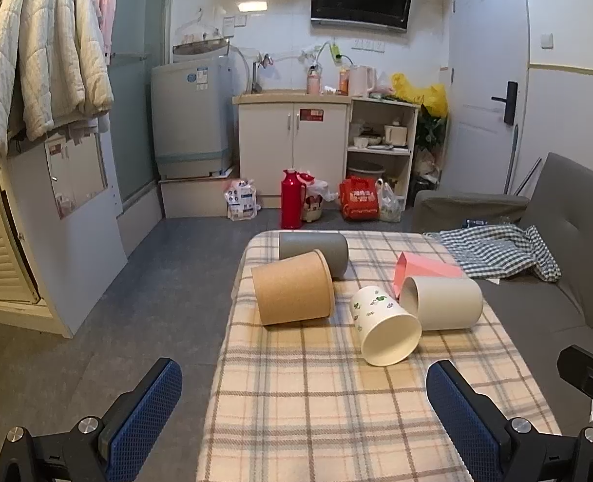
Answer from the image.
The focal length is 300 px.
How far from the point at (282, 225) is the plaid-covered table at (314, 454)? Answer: 1648 mm.
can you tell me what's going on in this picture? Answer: a small room with several cup-like containers lying on a plaid-covered table, a sofa to the right and a counter with a sink at the back.
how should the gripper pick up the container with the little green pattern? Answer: grip it gently around its sides so it doesn't get squashed or roll away.
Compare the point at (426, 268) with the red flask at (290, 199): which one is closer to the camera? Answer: The point at (426, 268).
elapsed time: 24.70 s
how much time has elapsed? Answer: 24.70 s have elapsed.
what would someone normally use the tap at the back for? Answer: getting water for washing
